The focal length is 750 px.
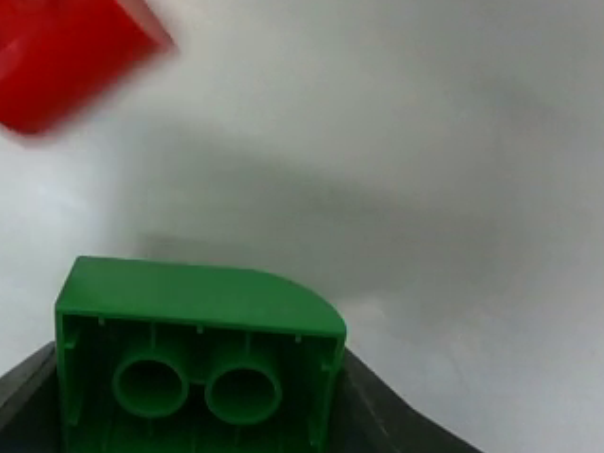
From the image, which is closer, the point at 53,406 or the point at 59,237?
the point at 53,406

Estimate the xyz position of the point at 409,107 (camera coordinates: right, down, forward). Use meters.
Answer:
(0.019, -0.021, 0.139)

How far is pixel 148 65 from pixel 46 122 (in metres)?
0.021

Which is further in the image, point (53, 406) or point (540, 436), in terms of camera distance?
point (540, 436)

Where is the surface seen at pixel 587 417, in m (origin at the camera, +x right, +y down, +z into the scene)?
(0.062, 0.042, 0.168)

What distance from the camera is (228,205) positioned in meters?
0.144

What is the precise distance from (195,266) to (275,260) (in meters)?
0.017

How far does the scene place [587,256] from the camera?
152mm

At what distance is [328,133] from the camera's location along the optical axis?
0.140m

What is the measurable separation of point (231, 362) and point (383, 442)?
0.118 ft

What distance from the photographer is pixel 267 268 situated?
0.150 m

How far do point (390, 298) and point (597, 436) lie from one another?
0.195 ft

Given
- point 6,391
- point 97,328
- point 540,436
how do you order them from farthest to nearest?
point 540,436
point 97,328
point 6,391

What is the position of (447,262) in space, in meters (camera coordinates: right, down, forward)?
(0.029, 0.007, 0.151)

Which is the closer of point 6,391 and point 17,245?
point 6,391

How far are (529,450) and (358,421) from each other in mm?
81

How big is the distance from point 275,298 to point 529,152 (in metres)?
0.054

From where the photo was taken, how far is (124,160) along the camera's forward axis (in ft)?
0.458

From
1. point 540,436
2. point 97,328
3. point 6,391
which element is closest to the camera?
point 6,391

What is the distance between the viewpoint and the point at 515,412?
0.546 ft

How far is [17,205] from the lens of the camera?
142mm

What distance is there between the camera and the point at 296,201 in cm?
14.5

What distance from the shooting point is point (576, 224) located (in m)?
0.149
